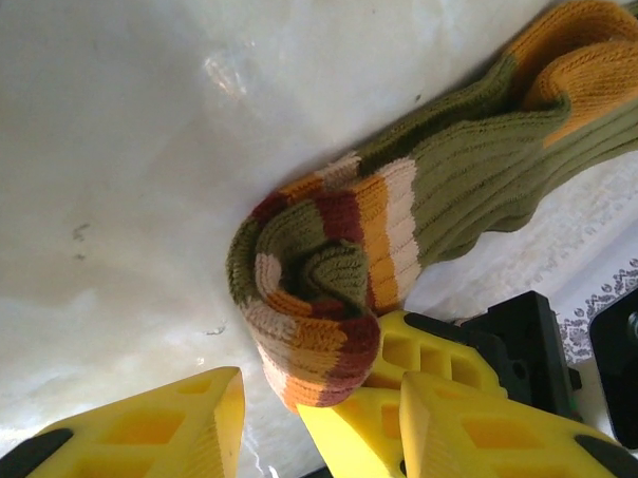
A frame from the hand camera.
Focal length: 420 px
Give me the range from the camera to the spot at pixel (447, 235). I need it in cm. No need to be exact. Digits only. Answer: 14
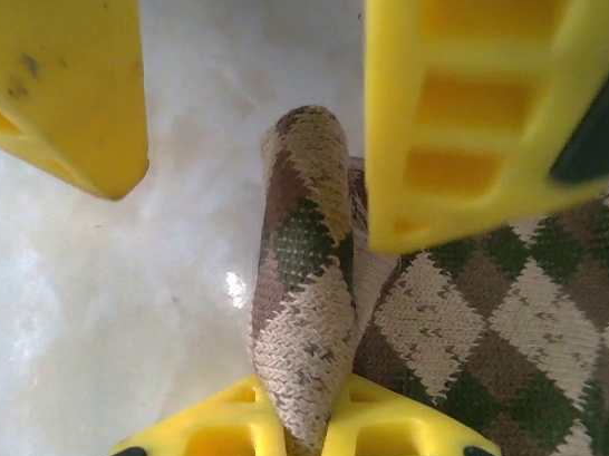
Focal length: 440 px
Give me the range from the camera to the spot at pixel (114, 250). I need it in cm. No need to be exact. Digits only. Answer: 11
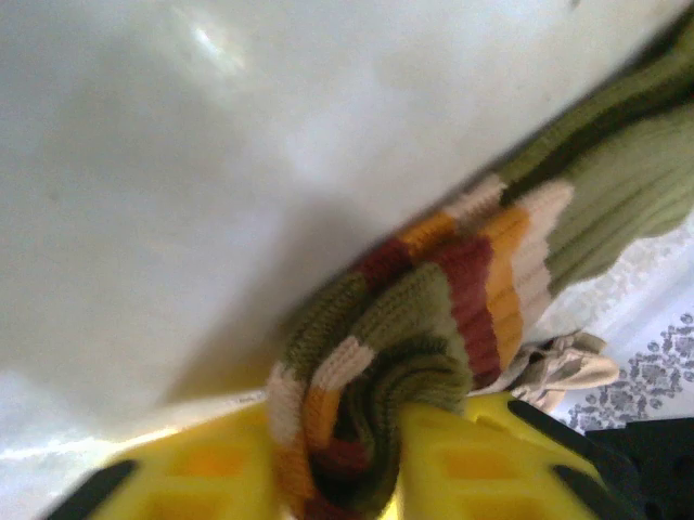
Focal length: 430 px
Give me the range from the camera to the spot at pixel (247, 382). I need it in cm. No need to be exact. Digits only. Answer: 8
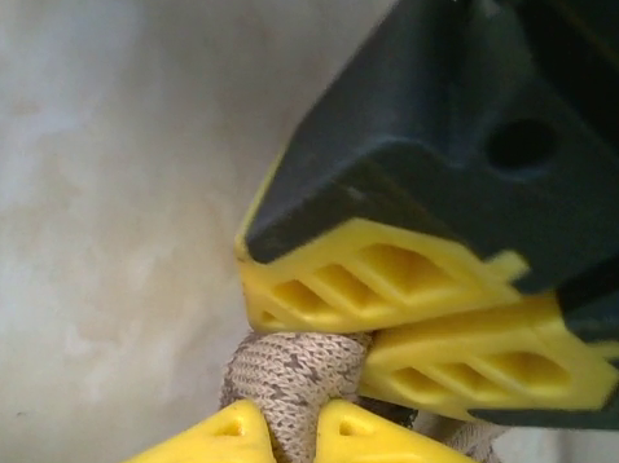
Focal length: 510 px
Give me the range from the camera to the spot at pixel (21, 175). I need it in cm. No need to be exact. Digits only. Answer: 8
